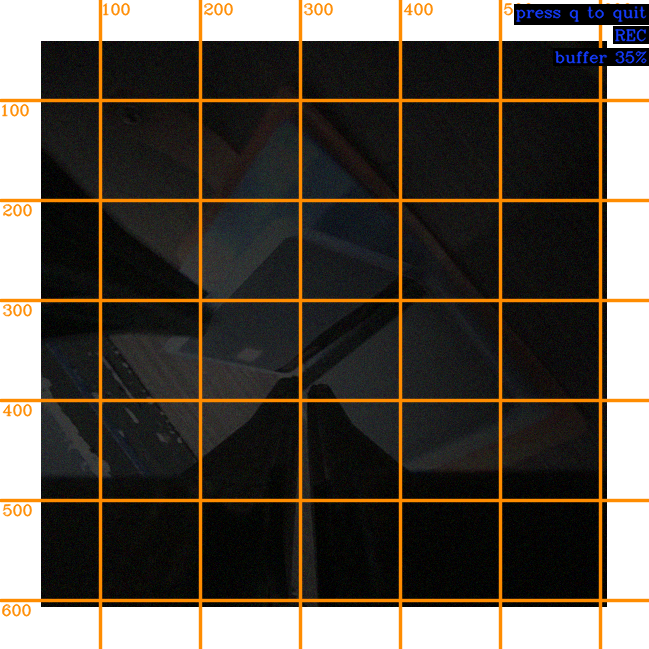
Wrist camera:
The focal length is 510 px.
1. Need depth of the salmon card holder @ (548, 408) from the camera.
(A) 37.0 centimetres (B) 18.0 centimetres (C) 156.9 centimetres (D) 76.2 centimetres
B
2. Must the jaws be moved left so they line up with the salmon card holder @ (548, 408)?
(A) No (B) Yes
A
